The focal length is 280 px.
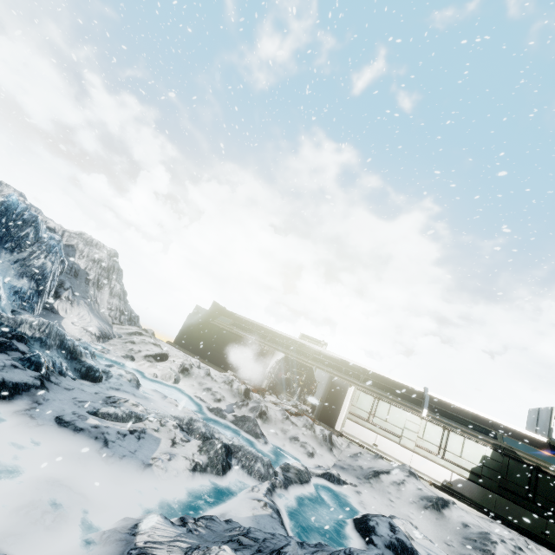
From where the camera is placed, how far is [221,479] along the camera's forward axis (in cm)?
650

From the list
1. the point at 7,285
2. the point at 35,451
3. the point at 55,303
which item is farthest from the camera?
the point at 55,303

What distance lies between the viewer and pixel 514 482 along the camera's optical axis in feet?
42.2

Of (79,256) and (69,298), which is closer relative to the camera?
(69,298)

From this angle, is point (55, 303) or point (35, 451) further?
point (55, 303)

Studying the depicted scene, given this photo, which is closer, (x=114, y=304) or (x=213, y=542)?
(x=213, y=542)

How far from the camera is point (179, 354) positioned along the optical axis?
18.6m

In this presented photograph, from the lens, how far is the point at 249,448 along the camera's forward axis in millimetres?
8070

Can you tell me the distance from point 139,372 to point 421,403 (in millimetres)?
16365

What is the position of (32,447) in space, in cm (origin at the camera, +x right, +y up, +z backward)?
(-416, -290, -471)

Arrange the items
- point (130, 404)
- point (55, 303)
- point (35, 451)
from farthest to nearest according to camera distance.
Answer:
point (55, 303) → point (130, 404) → point (35, 451)

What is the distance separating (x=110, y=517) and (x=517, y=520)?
17105mm

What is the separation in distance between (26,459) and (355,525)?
7.64 m

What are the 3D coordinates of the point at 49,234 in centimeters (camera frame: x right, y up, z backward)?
(-1502, 283, -1831)

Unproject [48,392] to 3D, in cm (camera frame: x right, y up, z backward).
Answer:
(-525, -263, -636)

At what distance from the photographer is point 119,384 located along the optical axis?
9305 mm

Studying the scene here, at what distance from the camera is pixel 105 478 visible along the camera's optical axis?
15.7 ft

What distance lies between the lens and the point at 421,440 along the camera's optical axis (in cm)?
1466

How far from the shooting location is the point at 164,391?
12.9 m

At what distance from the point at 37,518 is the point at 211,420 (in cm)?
824

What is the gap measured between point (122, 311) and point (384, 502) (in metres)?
19.3

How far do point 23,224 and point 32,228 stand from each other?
435 millimetres

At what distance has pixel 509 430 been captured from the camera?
15.7 m
